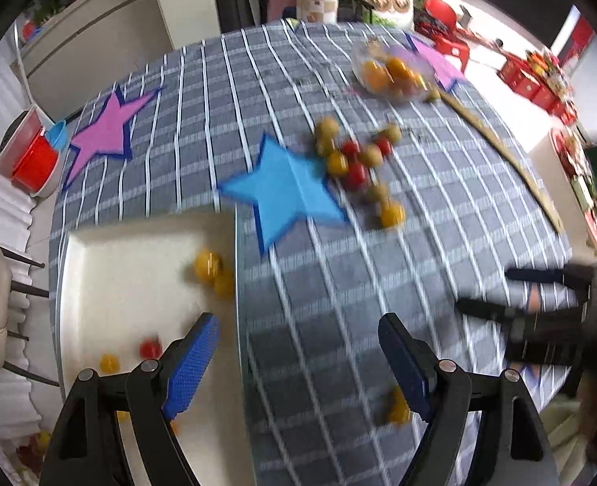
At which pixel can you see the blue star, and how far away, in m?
(284, 193), 0.230 m

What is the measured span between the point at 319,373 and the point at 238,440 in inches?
3.75

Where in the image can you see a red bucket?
[29, 162]

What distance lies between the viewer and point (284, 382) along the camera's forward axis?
0.176 m

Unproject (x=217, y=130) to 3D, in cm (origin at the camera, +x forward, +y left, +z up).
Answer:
(25.8, 9.6, 13.5)

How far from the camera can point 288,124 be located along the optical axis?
26.0 cm

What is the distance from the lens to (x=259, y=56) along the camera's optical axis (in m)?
0.318

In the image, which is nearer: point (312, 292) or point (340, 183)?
point (312, 292)

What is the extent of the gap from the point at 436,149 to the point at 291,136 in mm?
179

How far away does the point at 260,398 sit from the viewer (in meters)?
0.171

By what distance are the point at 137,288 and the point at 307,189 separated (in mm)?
192

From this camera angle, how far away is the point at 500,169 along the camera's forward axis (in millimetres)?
254

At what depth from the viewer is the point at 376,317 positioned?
0.637 ft

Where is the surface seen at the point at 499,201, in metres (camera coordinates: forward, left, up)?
(0.236, -0.262, 0.056)

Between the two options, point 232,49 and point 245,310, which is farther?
point 232,49

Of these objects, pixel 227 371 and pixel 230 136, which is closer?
pixel 227 371

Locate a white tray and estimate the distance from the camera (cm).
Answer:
[110, 257], 20.6 cm

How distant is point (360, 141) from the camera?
25.4 centimetres

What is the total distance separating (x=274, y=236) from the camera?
0.711 feet

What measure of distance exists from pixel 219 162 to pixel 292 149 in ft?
0.259
